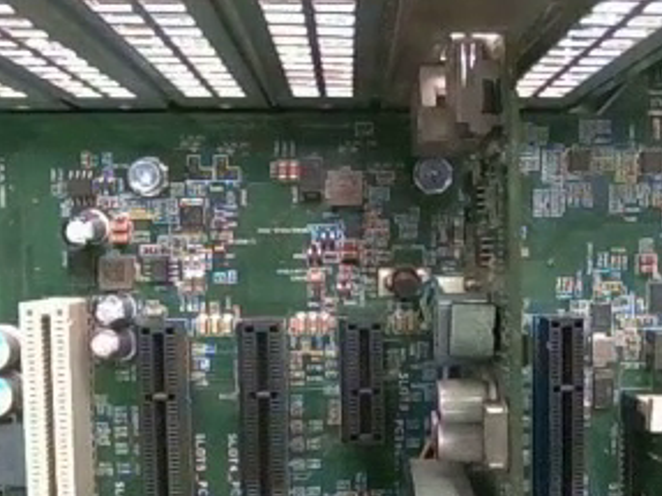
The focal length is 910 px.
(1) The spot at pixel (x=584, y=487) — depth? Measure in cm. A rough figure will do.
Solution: It's 19 cm away.
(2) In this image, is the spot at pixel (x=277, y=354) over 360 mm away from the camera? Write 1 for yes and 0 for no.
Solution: 0
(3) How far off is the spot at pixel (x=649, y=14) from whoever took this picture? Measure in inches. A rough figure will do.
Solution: That's 5 in.
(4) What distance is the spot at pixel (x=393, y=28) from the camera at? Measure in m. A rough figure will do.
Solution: 0.12 m from the camera.
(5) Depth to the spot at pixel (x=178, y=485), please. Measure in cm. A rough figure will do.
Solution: Estimated at 19 cm.
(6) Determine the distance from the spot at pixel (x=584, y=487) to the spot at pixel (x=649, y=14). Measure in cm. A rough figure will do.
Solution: Best guess: 11 cm.
